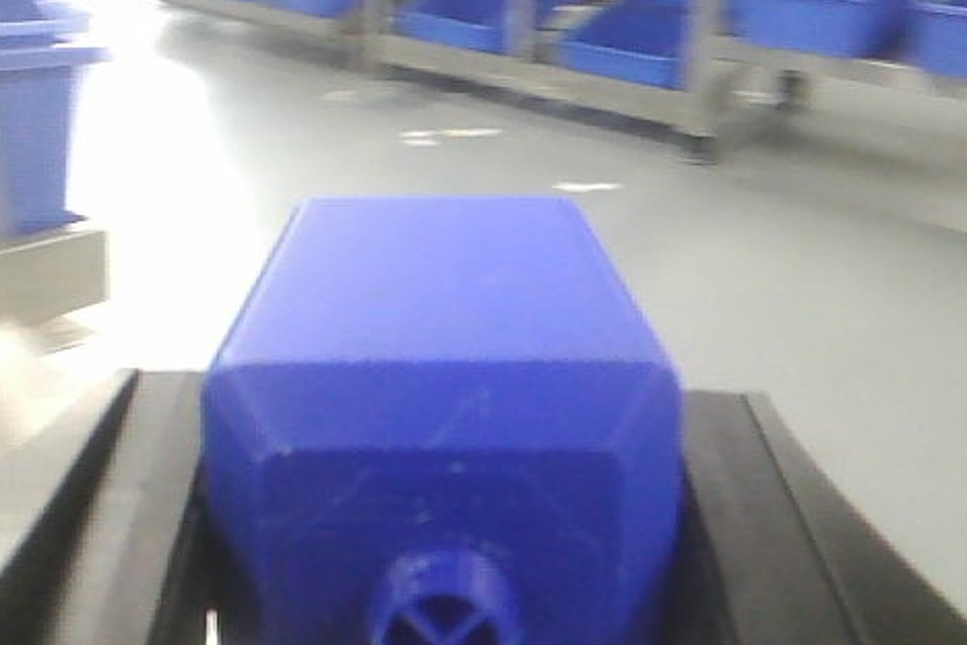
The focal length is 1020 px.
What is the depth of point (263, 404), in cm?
8.8
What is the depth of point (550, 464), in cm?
8.4
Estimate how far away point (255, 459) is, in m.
0.085
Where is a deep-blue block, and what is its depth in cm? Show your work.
Pixel: (443, 400)
Endpoints: (207, 481), (678, 481)
Apparent span = 678 - 207 = 471 px
Actual span: about 4.3 cm
Depth = focal length * actual span / apparent span = 1020 * 4.3 / 471 = 9.3 cm
